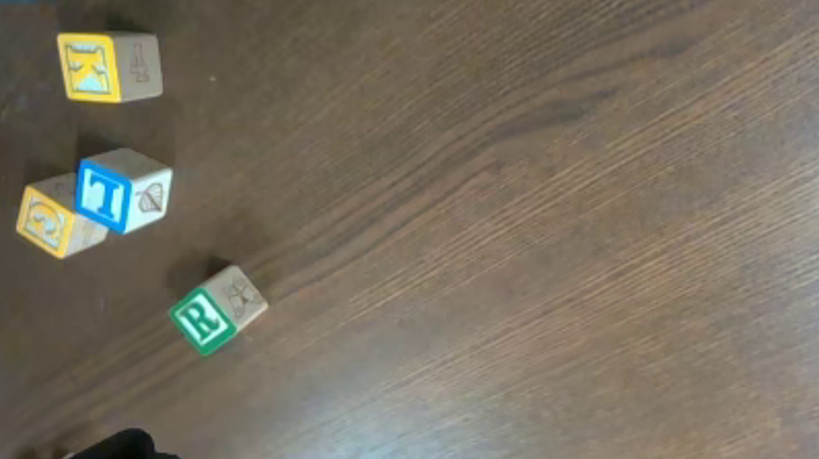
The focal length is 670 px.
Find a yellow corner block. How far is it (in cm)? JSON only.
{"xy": [87, 48], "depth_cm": 30.5}
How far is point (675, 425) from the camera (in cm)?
33.2
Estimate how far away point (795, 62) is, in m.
0.269
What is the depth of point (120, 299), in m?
0.387
